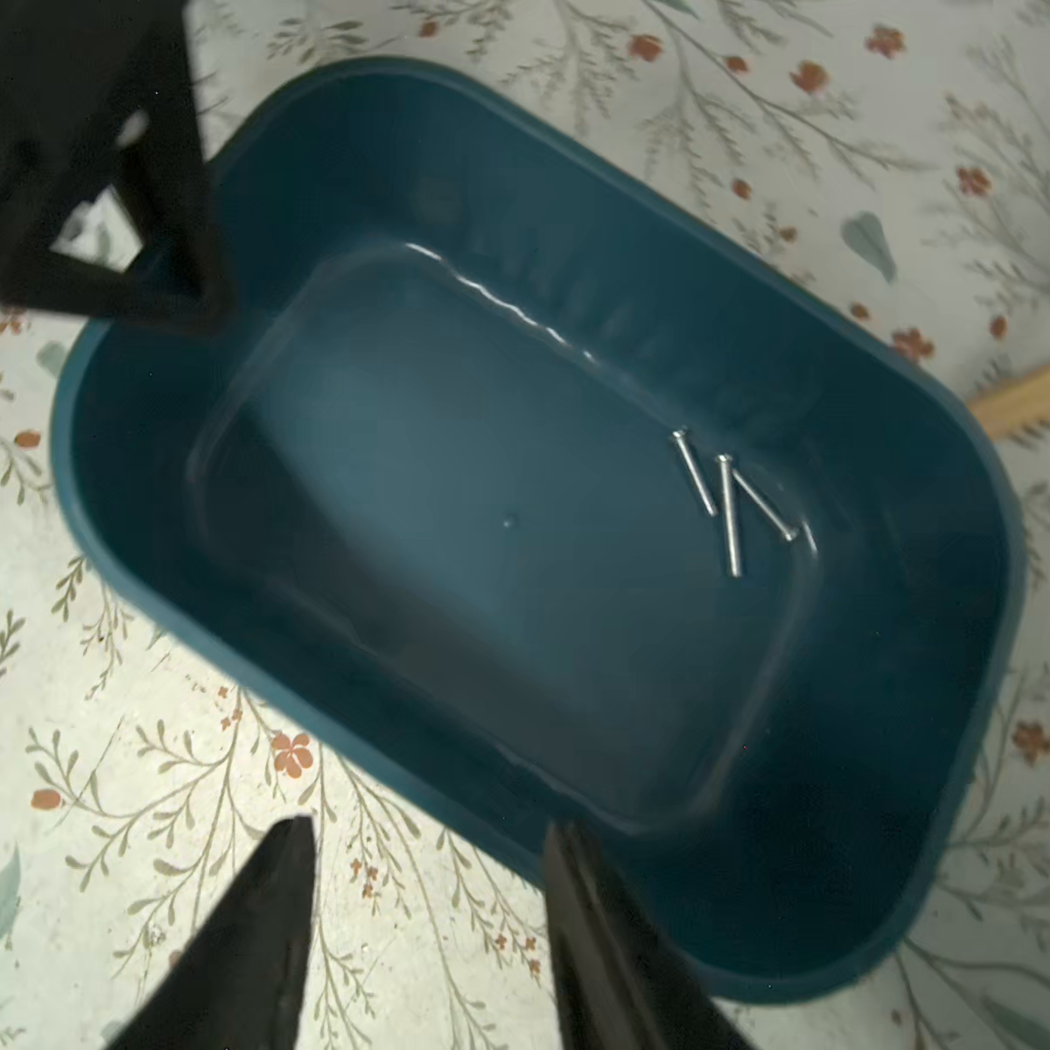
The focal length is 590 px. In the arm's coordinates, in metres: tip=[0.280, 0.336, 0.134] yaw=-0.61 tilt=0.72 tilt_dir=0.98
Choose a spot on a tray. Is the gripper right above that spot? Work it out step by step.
Tray: pixel (382, 490)
Spot straight below the gripper: (447, 800)
Gap right in the picture ≈ -0.024 m
Gap up in the picture ≈ 0.089 m
Picture right, in the arm's axes = (cos(yaw), sin(yaw)) = (cos(-0.61), sin(-0.61)) = (0.820, -0.573)
Picture up, in the arm's axes = (-sin(yaw), cos(yaw)) = (0.573, 0.820)
Move = gap right × picture right + gap up × picture up = -0.024 × (0.820, -0.573) + 0.089 × (0.573, 0.820) = (0.031, 0.087) m
New position = tip + move = (0.280, 0.336) + (0.031, 0.087) = (0.311, 0.423) m
Length of the move = √(0.031² + 0.087²) = 0.092 m
Lined up (within 0.02 m)? 0.092 ≥ 0.02, so no
